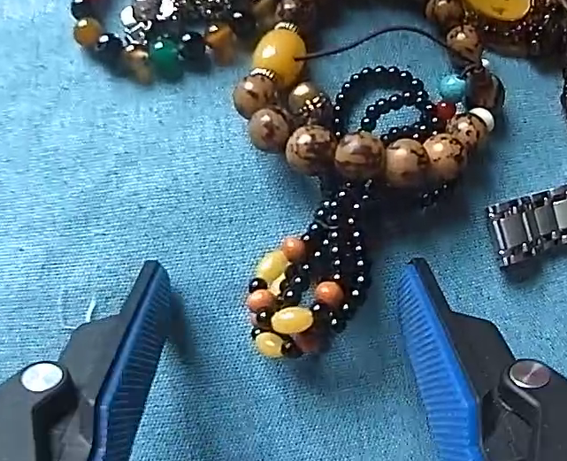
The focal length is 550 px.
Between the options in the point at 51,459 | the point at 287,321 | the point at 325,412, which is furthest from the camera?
the point at 325,412

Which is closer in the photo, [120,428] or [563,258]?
[120,428]

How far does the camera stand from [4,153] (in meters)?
0.131

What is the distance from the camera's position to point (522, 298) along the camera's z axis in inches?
5.43

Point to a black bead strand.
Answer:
[320,272]

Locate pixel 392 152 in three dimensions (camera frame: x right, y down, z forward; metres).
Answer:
(0.025, -0.017, 0.120)

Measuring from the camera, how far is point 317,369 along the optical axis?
0.428 ft

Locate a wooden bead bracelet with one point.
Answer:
[356,140]

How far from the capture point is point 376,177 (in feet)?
0.401

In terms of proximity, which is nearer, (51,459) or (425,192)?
(51,459)

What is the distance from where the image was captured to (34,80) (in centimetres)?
13.5

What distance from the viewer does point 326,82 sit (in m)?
0.143

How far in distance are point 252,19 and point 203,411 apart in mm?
103

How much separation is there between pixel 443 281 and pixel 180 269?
2.62 inches

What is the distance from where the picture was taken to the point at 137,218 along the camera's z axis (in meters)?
0.132

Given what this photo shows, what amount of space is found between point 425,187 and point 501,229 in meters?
0.023

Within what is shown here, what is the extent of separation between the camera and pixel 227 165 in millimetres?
136

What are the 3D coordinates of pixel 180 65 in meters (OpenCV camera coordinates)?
(-0.028, -0.044, 0.140)

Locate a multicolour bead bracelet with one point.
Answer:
(166, 55)
